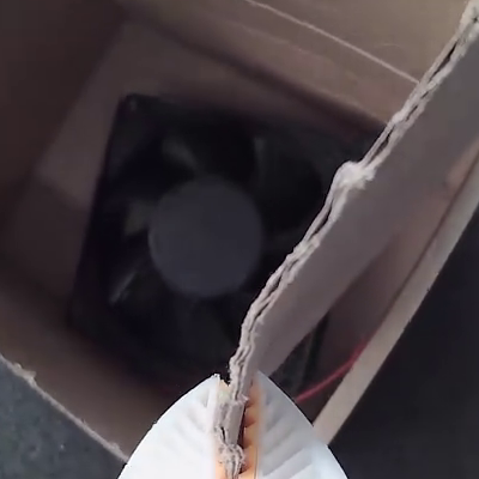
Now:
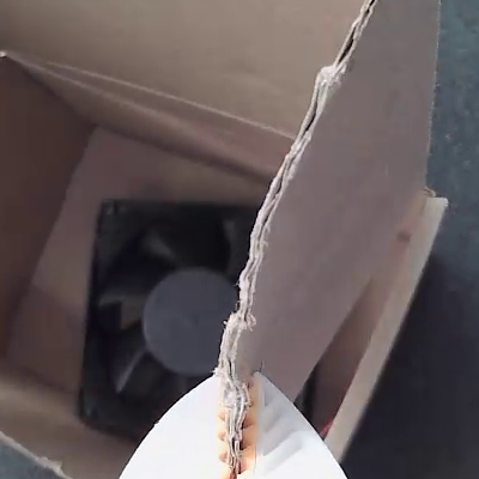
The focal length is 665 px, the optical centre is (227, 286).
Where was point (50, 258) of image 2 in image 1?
[64, 153]
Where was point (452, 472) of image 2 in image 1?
out of view
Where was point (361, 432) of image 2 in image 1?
[401, 341]
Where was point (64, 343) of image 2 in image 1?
[77, 243]
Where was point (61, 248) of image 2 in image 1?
[76, 142]
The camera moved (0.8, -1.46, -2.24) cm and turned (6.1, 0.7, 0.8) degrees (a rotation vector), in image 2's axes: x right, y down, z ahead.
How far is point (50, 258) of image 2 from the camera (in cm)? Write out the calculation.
In image 1: (64, 153)
Lens distortion: too large to triangulate
Estimated depth: about 30.6 cm
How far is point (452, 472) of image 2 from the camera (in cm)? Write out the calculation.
In image 1: out of view, so can't triangulate
Estimated depth: about 25.0 cm
